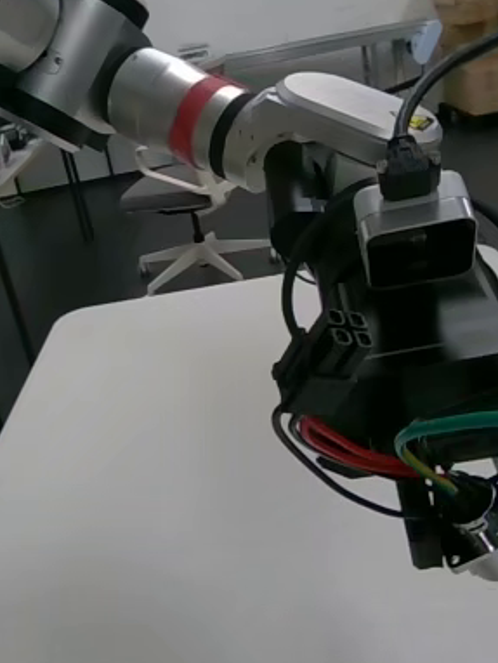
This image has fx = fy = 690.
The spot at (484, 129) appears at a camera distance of 179.6 inches.
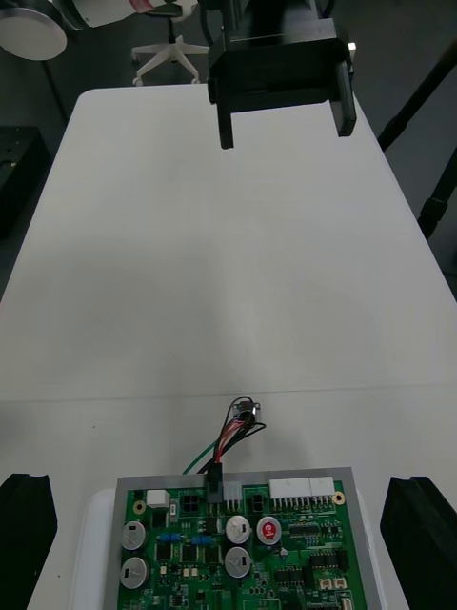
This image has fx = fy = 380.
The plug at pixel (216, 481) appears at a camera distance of 11.3 inches.
